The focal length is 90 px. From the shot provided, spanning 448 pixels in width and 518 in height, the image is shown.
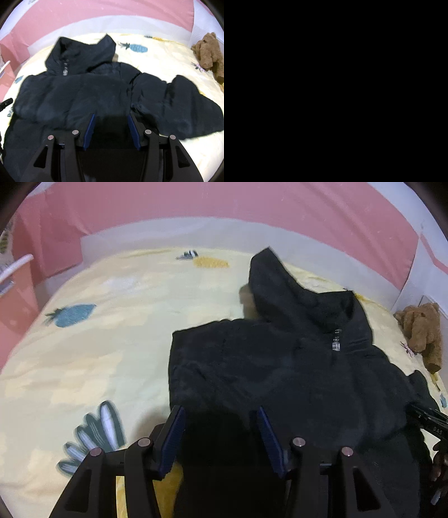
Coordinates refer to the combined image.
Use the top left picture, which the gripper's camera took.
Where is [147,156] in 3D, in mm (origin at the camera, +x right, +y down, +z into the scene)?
(24, 41, 42)

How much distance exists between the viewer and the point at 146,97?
0.16 meters

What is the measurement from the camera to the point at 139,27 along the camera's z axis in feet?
1.58

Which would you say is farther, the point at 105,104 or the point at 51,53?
the point at 51,53

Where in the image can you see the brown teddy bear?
(207,52)

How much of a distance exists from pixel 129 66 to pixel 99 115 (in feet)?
0.54

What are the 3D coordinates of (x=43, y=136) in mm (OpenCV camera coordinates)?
(-131, 81, 112)

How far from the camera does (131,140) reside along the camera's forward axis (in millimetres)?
116

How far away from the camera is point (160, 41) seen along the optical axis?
0.47 metres

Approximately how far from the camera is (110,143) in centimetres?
11.3

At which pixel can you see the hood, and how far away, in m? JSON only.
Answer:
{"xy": [78, 56], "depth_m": 0.262}

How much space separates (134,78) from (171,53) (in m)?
0.41

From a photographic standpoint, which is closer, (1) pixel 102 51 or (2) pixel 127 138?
(2) pixel 127 138

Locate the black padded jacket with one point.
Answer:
(84, 95)

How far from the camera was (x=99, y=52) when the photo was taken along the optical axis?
0.24 metres

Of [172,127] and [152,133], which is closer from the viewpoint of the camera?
[152,133]

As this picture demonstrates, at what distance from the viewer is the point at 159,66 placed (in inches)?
12.07

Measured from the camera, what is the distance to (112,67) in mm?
229

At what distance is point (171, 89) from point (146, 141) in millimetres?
163

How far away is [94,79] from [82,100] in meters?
0.06
